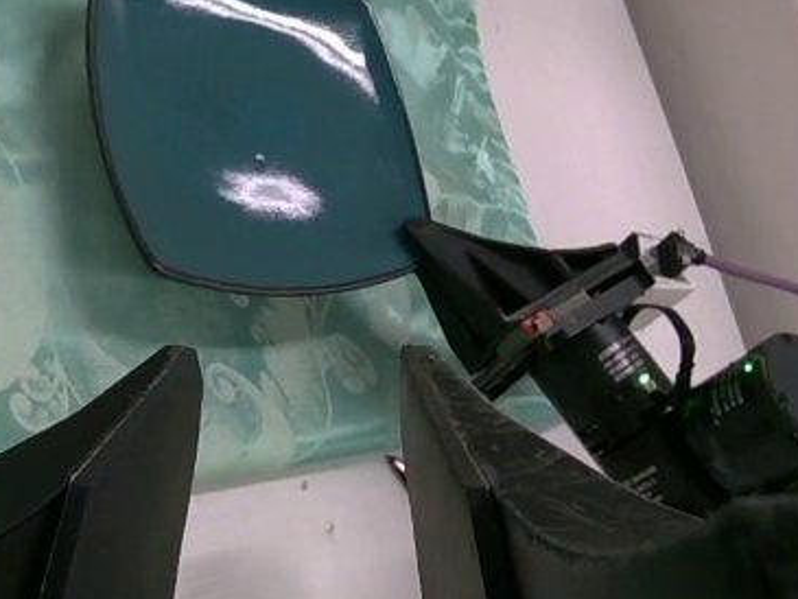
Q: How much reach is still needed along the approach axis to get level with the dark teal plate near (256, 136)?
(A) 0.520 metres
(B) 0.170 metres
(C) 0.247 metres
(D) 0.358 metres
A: C
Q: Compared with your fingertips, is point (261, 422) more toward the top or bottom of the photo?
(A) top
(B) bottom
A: B
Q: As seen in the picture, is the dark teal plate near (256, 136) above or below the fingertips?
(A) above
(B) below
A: A
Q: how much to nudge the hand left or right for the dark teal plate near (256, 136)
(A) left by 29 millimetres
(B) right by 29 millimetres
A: A
